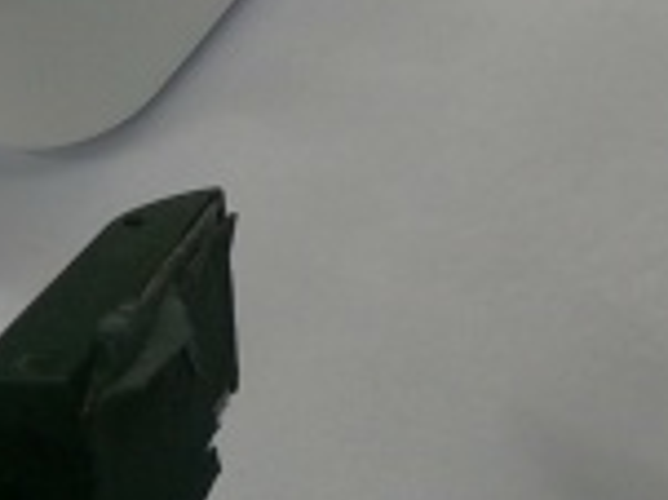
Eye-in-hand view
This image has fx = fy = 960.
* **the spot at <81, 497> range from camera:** 7.1cm
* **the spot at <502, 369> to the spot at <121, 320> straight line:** 9.1cm
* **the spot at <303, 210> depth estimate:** 17.8cm
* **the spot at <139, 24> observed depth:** 18.1cm
